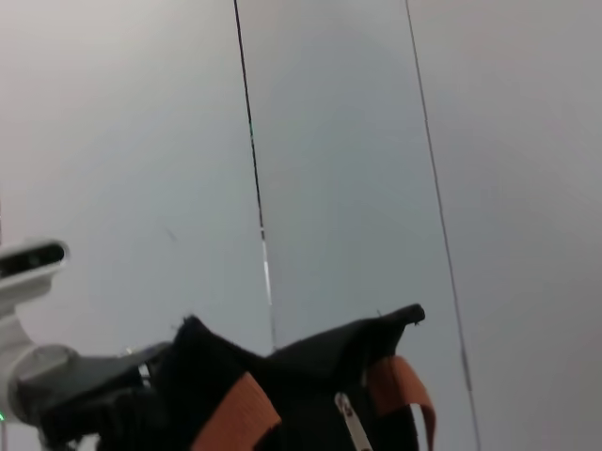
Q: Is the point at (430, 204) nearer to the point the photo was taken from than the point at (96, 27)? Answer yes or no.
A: Yes
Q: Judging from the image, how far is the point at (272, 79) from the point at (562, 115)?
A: 45.2 cm
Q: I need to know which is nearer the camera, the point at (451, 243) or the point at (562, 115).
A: The point at (562, 115)
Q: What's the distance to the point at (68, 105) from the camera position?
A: 84.0 cm
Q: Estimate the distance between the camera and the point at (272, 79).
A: 87.9 cm
